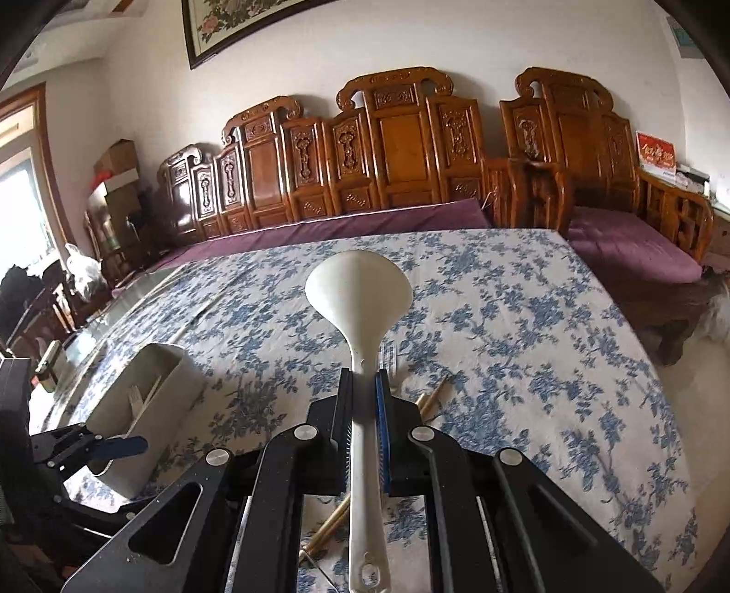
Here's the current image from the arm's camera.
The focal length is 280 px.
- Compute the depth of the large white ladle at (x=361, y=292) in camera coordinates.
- 132mm
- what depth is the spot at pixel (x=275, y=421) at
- 257mm
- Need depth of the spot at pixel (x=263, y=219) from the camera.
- 1396mm
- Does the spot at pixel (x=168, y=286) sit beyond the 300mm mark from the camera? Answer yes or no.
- yes
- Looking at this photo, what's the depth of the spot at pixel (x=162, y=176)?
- 1489mm
